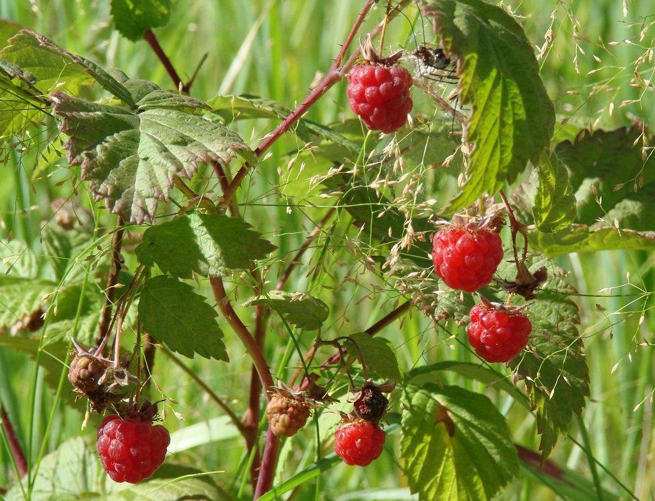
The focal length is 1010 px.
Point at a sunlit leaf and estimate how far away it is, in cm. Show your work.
Pixel: (139, 150)
Edges: (64, 146), (254, 160)
Apparent size = √((254 - 64)² + (160 - 146)²) = 191 px
Physical size ≈ 3.9 cm
Depth = focal length × physical size / apparent size = 1010 × 3.9 / 191 = 20.6 cm
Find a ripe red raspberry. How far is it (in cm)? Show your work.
Pixel: (131, 448)
Edges: (95, 444), (165, 451)
Apparent size = √((165 - 95)² + (451 - 444)²) = 70 px
Physical size ≈ 1.6 cm
Depth = focal length × physical size / apparent size = 1010 × 1.6 / 70 = 23.1 cm
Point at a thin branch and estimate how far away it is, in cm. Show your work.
Pixel: (112, 280)
Edges: (98, 343), (121, 218)
Apparent size = √((121 - 98)² + (343 - 218)²) = 127 px
Physical size ≈ 3.2 cm
Depth = focal length × physical size / apparent size = 1010 × 3.2 / 127 = 25.4 cm
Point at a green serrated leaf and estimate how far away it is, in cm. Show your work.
Pixel: (554, 359)
Edges: (550, 452), (552, 262)
Apparent size = √((552 - 550)² + (452 - 262)²) = 190 px
Physical size ≈ 4.6 cm
Depth = focal length × physical size / apparent size = 1010 × 4.6 / 190 = 24.5 cm
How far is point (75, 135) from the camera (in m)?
0.21
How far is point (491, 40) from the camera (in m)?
0.20
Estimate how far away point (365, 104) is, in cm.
21.6
